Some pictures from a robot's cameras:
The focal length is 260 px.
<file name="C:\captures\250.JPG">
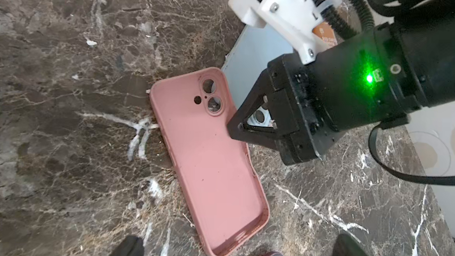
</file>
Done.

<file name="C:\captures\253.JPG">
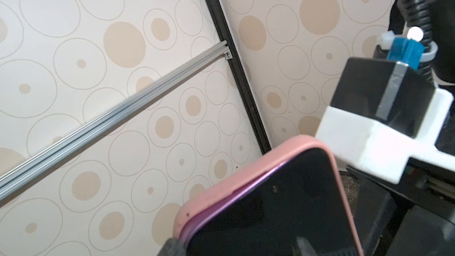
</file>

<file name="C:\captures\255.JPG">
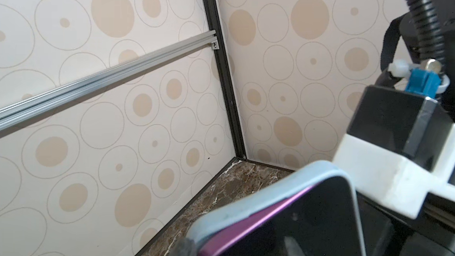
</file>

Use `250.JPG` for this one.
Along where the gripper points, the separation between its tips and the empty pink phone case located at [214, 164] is 5 inches.
